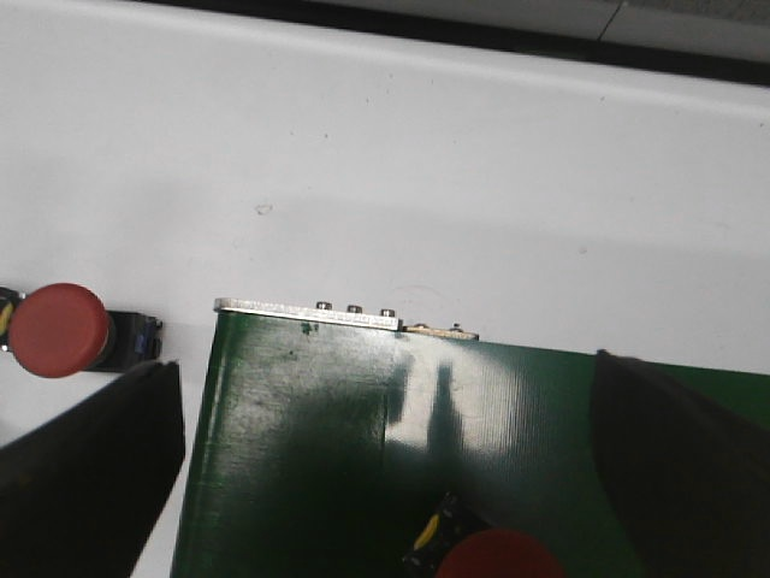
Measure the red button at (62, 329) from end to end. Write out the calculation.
Actual size ≈ 3.8 cm
Endpoints: (9, 329), (108, 329)
Apparent size = 108 - 9 = 99 px
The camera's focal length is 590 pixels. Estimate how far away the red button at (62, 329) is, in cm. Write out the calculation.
Distance from the camera = focal length × actual size / apparent size = 590 × 3.8 / 99 = 22.6 cm
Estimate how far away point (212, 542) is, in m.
0.227
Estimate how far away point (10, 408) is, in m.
0.299
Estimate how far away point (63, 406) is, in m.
0.301
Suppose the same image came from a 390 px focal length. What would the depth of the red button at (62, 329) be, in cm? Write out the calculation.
Distance from the camera = focal length × actual size / apparent size = 390 × 3.8 / 99 = 15.0 cm
